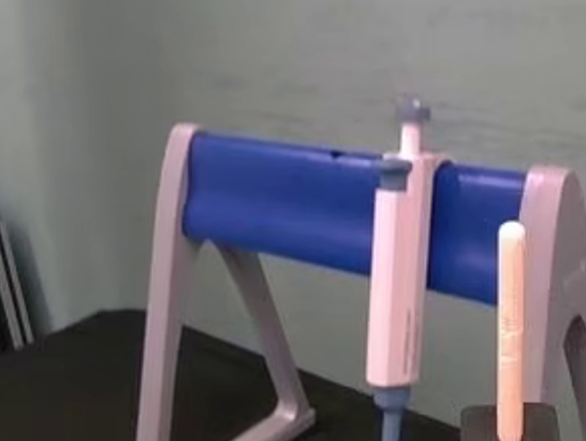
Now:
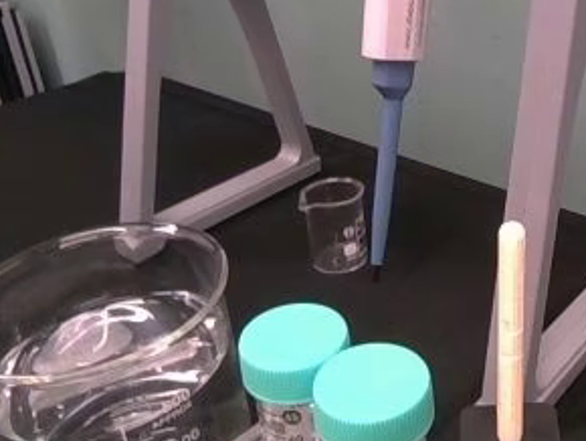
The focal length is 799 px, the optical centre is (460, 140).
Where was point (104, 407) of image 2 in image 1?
out of view
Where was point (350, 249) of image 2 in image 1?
out of view
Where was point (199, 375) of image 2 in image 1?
out of view
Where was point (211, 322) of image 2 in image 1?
out of view
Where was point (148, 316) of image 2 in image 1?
out of view
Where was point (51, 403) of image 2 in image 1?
out of view
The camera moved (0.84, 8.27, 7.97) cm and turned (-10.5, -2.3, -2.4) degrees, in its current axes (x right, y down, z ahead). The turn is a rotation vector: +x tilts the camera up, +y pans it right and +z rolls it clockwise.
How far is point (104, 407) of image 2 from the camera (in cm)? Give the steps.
Same point in image 1: out of view, so can't triangulate
Estimated depth ~ 25.4 cm
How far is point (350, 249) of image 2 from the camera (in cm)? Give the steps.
Same point in image 1: out of view, so can't triangulate
Estimated depth ~ 49.1 cm
